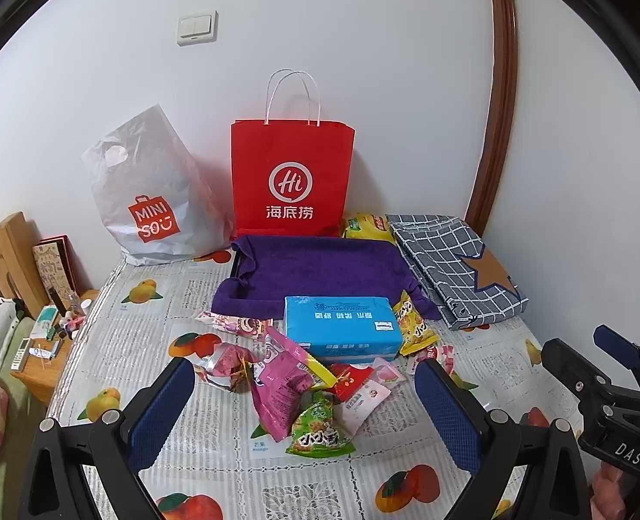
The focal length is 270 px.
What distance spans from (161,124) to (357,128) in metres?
0.43

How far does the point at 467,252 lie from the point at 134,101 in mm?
877

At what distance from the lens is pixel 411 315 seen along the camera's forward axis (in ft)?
1.16

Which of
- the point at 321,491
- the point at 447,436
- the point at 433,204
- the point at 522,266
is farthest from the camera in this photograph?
the point at 433,204

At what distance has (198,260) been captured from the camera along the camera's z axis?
514 mm

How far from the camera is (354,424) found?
25.7 cm

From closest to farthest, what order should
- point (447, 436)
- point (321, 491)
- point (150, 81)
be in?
point (447, 436) < point (321, 491) < point (150, 81)

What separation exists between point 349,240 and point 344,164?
0.17 m

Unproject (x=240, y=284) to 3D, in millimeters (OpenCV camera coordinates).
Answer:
(-134, 40, 431)

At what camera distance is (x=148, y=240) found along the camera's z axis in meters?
0.45

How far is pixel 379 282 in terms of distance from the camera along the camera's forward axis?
50.6 centimetres

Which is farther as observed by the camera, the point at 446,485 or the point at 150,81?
the point at 150,81

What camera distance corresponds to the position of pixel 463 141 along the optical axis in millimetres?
630

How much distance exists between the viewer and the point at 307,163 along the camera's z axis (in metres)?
0.48

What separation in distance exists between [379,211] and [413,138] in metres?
0.22

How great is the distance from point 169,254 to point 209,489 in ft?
1.45

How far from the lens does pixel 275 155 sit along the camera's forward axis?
465mm

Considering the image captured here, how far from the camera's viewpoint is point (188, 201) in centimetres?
43.3

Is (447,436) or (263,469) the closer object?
(447,436)

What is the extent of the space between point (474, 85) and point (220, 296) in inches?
32.39

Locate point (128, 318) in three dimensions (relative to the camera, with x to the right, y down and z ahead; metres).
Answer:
(-0.322, 0.093, 0.355)

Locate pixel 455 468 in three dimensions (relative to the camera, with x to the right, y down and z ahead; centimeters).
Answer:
(17.3, 24.7, 21.8)
